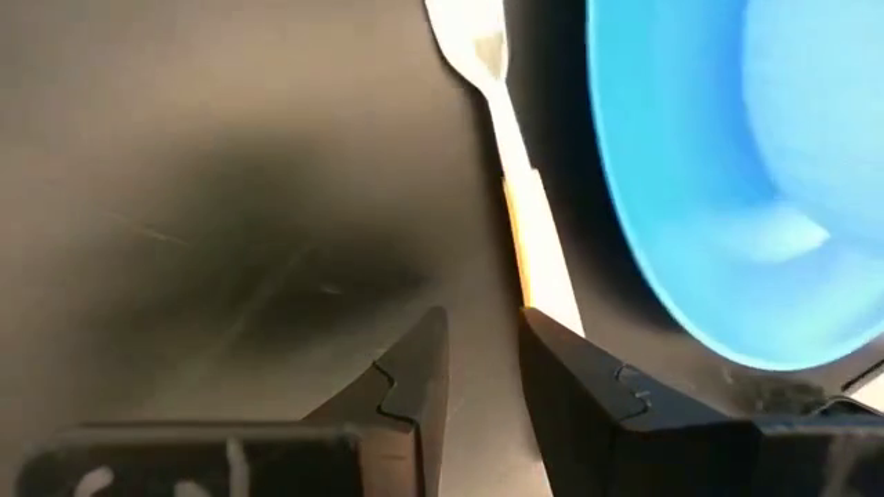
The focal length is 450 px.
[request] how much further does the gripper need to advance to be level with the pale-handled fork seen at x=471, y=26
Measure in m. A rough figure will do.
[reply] Around 0.04 m forward.
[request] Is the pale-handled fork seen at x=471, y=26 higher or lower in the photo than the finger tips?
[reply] The pale-handled fork seen at x=471, y=26 is higher in the photo.
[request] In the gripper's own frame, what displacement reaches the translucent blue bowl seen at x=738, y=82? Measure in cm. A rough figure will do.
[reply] It's 10 cm to the right, 6 cm up and 8 cm forward.
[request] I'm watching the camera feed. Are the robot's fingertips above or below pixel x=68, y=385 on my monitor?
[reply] In the camera image, the robot's fingertips are above pixel x=68, y=385.
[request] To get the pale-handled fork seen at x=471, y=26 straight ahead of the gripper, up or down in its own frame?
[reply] In the gripper's frame, pointing straight at the pale-handled fork seen at x=471, y=26 requires the gripper to move up.
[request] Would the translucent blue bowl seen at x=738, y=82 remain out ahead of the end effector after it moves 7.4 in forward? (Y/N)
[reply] N
